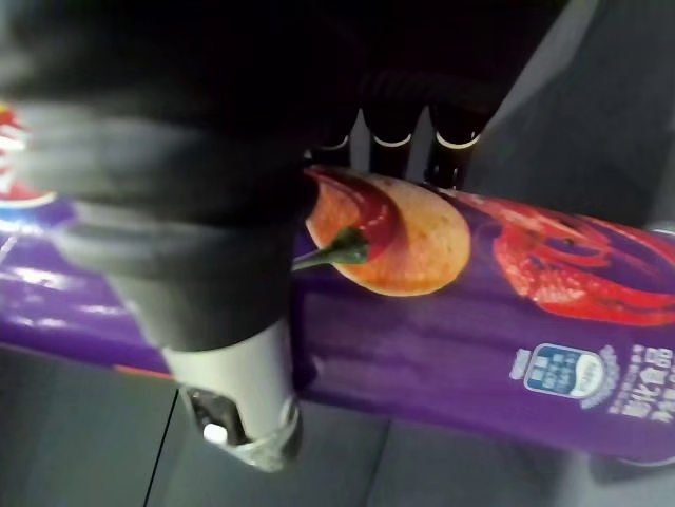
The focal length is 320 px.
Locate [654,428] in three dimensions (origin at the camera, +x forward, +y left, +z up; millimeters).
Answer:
(87, -91, -46)

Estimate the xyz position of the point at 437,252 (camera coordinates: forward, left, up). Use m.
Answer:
(0.085, -0.029, 0.003)

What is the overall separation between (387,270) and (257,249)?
39 millimetres

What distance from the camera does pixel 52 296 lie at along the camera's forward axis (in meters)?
0.078

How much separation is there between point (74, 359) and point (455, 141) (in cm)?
13.1

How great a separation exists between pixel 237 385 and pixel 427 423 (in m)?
0.055

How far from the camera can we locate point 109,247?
1.97 inches

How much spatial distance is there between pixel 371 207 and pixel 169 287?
0.055 meters

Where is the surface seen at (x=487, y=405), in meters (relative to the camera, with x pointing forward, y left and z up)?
(0.084, -0.042, -0.037)

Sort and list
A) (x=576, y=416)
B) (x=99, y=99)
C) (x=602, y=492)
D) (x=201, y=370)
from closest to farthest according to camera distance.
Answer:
(x=99, y=99)
(x=201, y=370)
(x=576, y=416)
(x=602, y=492)

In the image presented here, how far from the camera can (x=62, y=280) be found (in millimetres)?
78

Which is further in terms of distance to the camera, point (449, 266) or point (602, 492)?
point (602, 492)

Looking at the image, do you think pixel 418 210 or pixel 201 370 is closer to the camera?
pixel 201 370

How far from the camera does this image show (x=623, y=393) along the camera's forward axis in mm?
84

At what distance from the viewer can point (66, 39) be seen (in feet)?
0.115

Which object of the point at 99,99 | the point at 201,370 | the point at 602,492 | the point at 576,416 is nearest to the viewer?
the point at 99,99

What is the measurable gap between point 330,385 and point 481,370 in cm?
3.9

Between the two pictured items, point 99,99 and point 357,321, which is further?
point 357,321

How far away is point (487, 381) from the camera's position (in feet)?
0.272

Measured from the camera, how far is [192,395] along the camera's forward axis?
0.069 metres

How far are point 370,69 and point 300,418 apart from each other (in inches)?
3.35

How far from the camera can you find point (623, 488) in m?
0.123

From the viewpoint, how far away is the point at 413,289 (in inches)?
3.24
